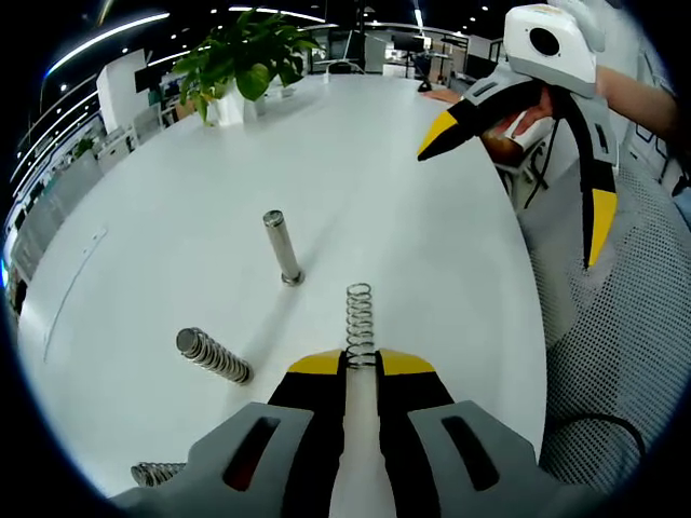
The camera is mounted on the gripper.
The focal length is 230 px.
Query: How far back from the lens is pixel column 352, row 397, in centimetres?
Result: About 11.0 centimetres from the camera.
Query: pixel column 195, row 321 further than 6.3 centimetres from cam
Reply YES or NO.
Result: YES
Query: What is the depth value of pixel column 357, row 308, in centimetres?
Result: That's 14.9 centimetres.
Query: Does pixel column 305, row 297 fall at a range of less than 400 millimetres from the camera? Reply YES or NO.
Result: YES
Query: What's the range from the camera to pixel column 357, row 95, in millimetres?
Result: About 628 millimetres.
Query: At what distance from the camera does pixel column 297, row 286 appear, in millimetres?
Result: The camera is 159 millimetres from pixel column 297, row 286.
